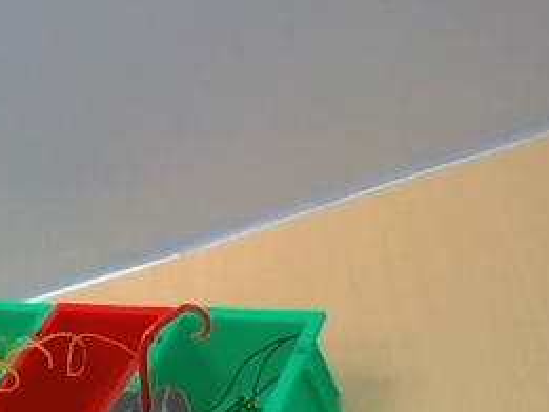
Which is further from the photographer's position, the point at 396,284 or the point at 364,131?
the point at 364,131

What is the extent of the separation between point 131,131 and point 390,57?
8.85 inches

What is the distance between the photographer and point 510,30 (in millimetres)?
693

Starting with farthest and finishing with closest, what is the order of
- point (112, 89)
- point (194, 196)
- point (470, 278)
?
point (194, 196)
point (112, 89)
point (470, 278)

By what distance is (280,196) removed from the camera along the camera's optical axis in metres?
0.77

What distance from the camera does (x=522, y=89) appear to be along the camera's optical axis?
72.3 centimetres

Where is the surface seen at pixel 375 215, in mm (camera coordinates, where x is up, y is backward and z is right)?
(-10, -733, 85)

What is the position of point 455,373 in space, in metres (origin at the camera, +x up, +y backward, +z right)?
(-0.112, -0.559, 0.119)

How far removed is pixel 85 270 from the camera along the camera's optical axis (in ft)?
2.66

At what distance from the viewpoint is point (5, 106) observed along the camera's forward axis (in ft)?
2.33

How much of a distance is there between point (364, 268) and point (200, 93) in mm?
200

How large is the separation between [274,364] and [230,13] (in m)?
0.28

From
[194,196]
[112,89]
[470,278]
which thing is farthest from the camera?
[194,196]

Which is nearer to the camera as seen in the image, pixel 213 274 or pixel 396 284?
pixel 396 284

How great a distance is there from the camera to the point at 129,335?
0.60 meters

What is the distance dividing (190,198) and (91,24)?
0.18 meters

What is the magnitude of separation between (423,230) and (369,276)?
0.06 metres

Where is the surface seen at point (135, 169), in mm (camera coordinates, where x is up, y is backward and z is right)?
(33, -751, -126)

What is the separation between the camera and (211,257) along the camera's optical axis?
0.77 m

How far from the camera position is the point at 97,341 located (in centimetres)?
64.0

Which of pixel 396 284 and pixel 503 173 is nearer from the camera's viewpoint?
pixel 396 284

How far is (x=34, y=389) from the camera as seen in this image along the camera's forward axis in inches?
23.96

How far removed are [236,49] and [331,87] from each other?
0.279 feet
